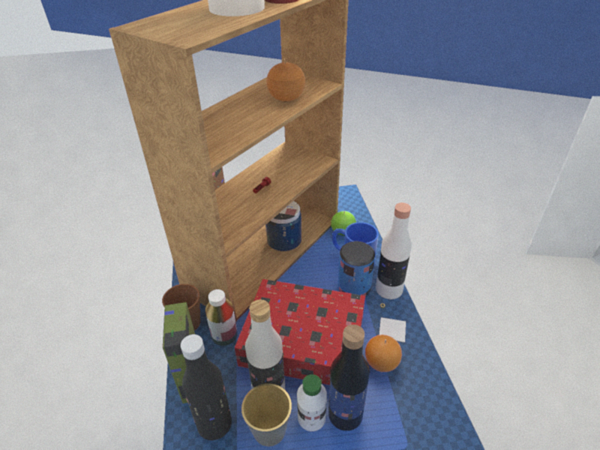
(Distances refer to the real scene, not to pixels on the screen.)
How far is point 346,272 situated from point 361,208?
0.34 meters

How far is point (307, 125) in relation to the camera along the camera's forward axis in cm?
105.0

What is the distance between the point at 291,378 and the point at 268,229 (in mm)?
356

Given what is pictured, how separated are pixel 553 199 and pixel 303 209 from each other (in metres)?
1.41

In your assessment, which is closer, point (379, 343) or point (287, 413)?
point (287, 413)

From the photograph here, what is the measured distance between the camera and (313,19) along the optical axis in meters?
0.89

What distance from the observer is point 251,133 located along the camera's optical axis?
77.7cm

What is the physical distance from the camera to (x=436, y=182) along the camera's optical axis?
2.75m

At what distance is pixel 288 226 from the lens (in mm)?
1026

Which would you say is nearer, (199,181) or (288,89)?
(199,181)

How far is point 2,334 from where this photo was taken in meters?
1.93

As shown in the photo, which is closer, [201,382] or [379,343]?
[201,382]

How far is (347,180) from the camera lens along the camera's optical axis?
9.143 feet

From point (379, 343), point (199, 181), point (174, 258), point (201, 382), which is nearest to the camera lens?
point (201, 382)

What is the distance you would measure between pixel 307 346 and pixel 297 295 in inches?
4.84

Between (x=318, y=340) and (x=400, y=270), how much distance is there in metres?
0.23

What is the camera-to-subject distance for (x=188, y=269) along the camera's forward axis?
91.6cm

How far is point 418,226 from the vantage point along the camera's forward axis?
244.0 cm

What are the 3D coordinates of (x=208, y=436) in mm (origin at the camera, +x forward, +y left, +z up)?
(739, 152, -352)

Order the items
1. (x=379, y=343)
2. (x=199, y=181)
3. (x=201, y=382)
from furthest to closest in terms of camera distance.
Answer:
1. (x=379, y=343)
2. (x=199, y=181)
3. (x=201, y=382)

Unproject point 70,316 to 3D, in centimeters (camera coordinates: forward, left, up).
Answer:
(199.6, 102.6, -41.2)

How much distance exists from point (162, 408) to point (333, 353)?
44.43 inches

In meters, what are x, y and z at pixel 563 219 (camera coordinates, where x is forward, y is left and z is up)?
(2.094, -1.239, 0.026)
